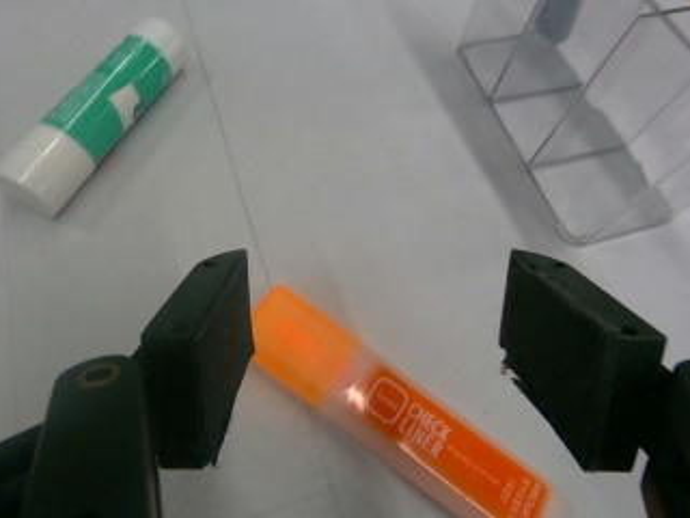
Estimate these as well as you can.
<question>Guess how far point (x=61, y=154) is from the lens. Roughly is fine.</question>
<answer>It's about 170 mm away.</answer>
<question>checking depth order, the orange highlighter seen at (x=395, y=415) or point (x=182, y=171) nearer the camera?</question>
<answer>That's the orange highlighter seen at (x=395, y=415).</answer>
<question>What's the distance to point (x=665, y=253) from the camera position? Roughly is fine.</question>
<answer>The camera is 206 mm from point (x=665, y=253).</answer>
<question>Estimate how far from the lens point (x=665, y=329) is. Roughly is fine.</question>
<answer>Approximately 191 mm.</answer>
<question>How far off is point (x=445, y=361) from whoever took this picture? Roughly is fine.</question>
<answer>175 mm, roughly.</answer>
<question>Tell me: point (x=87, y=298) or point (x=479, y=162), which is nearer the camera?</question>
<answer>Going with point (x=87, y=298).</answer>
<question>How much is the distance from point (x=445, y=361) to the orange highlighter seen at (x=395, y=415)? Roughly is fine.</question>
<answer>approx 36 mm</answer>
